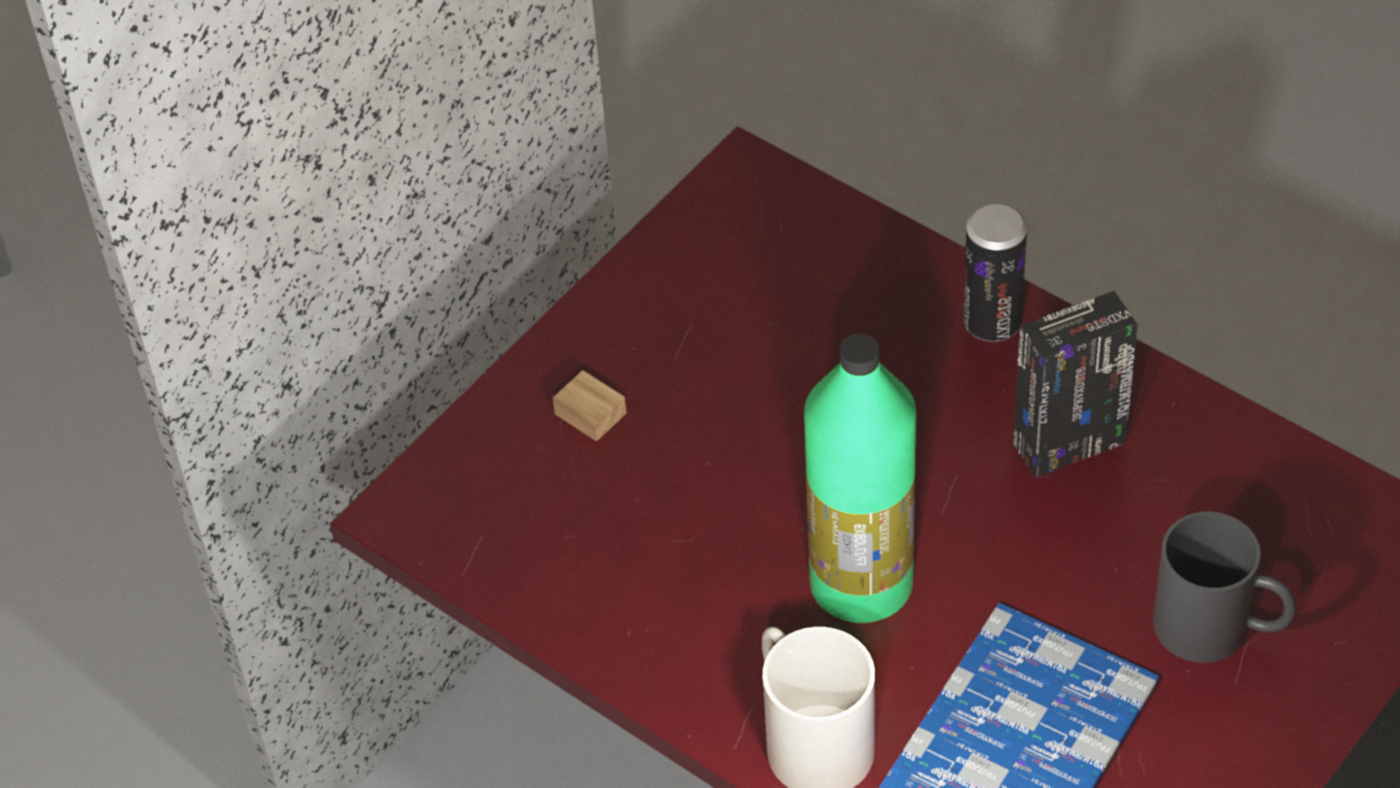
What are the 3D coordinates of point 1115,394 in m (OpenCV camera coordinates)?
(0.355, 0.000, 2.586)

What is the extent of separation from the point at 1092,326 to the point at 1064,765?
367mm

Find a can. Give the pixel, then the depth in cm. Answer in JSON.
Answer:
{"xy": [994, 272], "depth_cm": 264.9}

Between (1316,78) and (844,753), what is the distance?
1.826 m

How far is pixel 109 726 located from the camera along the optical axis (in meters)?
3.405

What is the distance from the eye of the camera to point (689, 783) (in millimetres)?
3323

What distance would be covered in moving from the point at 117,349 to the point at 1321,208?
1515 mm

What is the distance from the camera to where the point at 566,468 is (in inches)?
104.78

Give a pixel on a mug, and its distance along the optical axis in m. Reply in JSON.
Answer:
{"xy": [818, 690], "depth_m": 2.474}

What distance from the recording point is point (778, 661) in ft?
7.916

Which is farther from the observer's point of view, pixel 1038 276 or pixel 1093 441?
pixel 1038 276

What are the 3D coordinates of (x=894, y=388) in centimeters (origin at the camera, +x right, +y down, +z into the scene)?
(15.2, -0.4, 236.3)

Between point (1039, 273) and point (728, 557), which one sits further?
point (1039, 273)

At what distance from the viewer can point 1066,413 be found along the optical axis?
2576 mm

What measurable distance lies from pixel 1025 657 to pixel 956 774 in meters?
0.127

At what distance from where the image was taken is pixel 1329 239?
376.8 centimetres

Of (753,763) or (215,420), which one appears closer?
(753,763)

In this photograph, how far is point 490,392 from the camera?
2.719m

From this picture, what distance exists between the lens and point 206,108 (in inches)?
99.36
